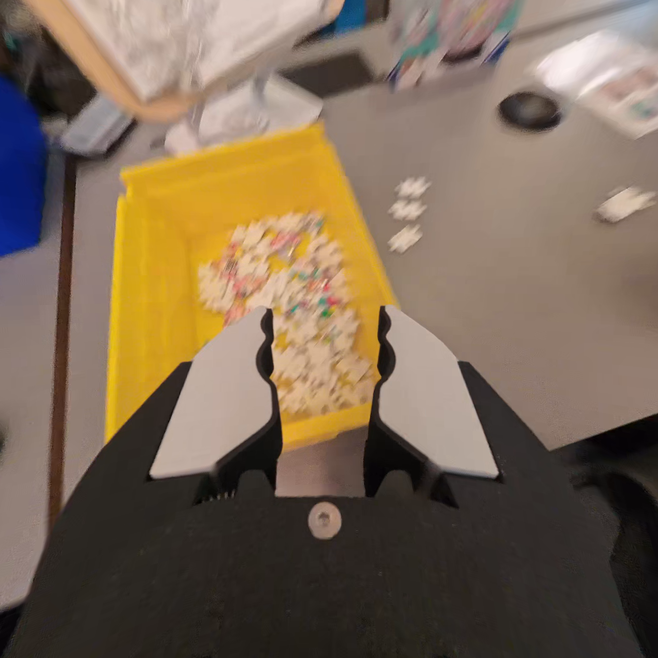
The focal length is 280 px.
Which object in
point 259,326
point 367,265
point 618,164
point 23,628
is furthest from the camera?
point 618,164

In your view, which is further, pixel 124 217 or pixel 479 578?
pixel 124 217

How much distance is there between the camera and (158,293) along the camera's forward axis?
27.3 cm

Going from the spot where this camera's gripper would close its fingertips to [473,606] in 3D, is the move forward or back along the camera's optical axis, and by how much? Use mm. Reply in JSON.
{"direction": "back", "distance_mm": 103}

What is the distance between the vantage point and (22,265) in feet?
1.26

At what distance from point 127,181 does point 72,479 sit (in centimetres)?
30.4

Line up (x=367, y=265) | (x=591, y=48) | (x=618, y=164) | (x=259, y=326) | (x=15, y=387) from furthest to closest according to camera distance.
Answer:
1. (x=591, y=48)
2. (x=618, y=164)
3. (x=15, y=387)
4. (x=367, y=265)
5. (x=259, y=326)

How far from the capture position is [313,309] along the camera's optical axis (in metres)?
0.31

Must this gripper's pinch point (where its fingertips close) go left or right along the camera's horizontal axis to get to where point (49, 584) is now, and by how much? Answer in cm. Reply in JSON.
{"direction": "left", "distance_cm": 4.4}

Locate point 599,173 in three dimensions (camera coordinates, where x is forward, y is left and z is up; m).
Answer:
(0.355, -0.349, 0.200)

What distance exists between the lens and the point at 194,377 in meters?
0.09

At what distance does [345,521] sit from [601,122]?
605 millimetres

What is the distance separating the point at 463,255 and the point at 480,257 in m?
0.02

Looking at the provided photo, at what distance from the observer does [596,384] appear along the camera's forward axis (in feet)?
0.86

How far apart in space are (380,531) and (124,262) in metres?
0.28

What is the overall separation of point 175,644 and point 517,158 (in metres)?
0.52

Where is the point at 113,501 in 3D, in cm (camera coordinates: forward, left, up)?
(5.5, 4.3, -3.5)

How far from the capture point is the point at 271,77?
50.0 cm

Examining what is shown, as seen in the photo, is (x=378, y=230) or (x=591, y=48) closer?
(x=378, y=230)

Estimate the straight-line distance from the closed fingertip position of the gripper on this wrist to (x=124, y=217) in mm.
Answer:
242

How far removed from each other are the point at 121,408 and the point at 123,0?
341 mm

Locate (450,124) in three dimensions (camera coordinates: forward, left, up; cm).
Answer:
(41.3, -18.2, 30.5)

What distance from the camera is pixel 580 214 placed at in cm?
33.5

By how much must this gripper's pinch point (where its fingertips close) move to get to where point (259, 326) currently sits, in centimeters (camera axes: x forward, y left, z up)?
(-3.5, 2.6, -0.9)

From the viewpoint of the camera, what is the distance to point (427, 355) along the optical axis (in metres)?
0.09

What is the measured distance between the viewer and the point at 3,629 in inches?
11.92
